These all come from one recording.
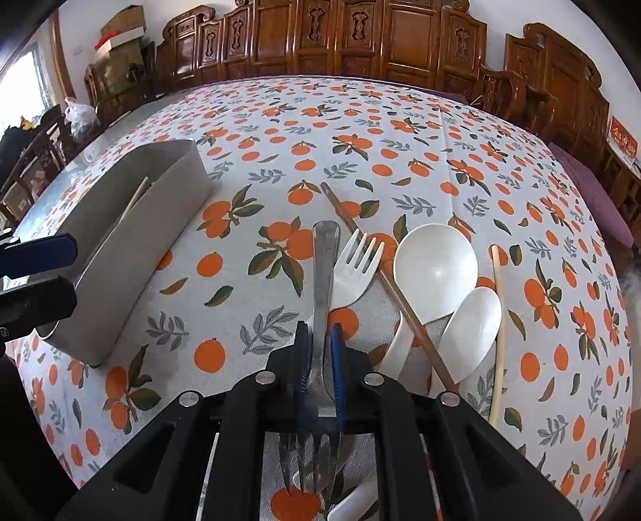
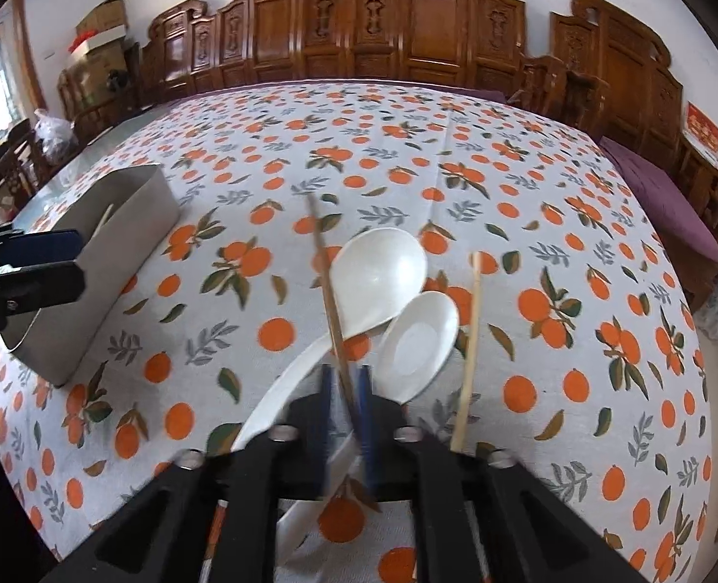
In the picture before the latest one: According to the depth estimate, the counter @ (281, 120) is 31 centimeters from the camera.
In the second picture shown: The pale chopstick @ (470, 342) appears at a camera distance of 16 centimeters.
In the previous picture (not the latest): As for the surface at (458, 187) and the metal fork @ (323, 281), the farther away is the surface at (458, 187).
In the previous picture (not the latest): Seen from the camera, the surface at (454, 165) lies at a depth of 23 centimeters.
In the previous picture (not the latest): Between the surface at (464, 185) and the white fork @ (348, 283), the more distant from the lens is the surface at (464, 185).
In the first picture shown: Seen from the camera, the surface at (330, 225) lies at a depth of 18 centimeters.
